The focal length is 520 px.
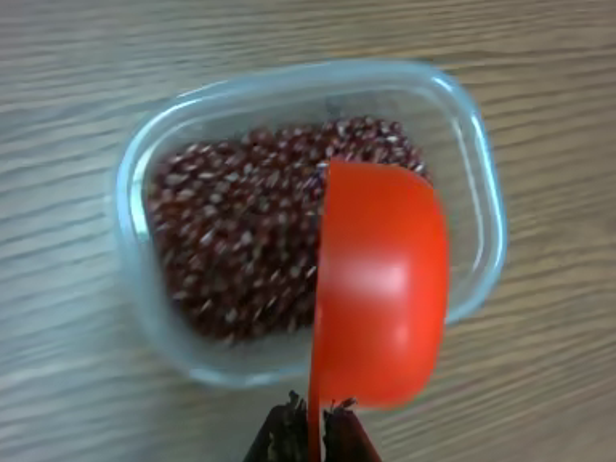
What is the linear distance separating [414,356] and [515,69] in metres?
0.277

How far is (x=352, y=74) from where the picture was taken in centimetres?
21.7

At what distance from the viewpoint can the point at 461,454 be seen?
11.87 inches

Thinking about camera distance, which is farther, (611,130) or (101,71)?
(611,130)

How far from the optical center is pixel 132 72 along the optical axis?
0.865ft

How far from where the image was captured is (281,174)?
241 mm

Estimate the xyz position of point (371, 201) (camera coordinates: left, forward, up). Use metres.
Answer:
(-0.013, 0.103, 0.006)

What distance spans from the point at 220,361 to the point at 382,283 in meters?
0.121

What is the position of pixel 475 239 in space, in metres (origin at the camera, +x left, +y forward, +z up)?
(-0.077, 0.236, -0.004)

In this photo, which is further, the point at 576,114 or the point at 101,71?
the point at 576,114

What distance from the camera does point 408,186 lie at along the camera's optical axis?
108mm

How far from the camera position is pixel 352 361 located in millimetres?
96

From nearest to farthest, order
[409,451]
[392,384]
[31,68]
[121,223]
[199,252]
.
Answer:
[392,384] → [121,223] → [199,252] → [31,68] → [409,451]

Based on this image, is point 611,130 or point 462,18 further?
point 611,130

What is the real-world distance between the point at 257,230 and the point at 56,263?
0.101 metres

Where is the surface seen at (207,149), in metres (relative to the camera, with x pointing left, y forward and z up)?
(0.044, 0.233, 0.036)

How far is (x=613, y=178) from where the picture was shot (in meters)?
0.337

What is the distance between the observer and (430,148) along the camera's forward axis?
254 mm

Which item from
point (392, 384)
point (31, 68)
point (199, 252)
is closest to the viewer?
point (392, 384)

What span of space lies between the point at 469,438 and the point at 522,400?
1.66 inches

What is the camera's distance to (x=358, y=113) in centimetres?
25.5

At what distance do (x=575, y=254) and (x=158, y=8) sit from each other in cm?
28.4

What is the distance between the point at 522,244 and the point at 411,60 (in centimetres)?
13.0
